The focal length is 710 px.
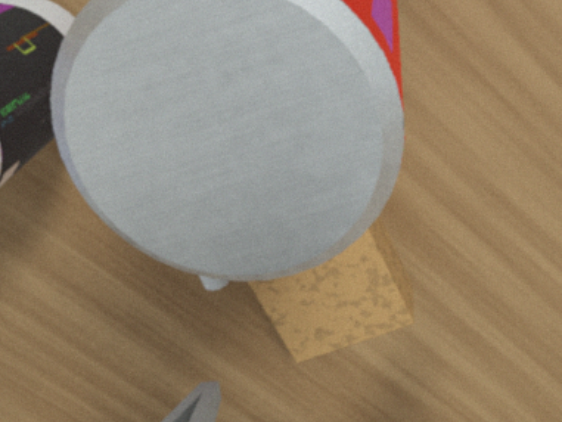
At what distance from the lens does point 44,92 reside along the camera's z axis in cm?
22.2

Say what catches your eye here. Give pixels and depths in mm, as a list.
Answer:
- can (239,95): 129 mm
- box (341,297): 260 mm

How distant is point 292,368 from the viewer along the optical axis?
0.315m

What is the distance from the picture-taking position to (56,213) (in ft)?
0.960

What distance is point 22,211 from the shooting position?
0.294 meters

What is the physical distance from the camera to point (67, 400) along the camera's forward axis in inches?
13.33

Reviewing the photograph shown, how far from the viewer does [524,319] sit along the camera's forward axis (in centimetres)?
28.8

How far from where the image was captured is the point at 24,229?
11.73 inches
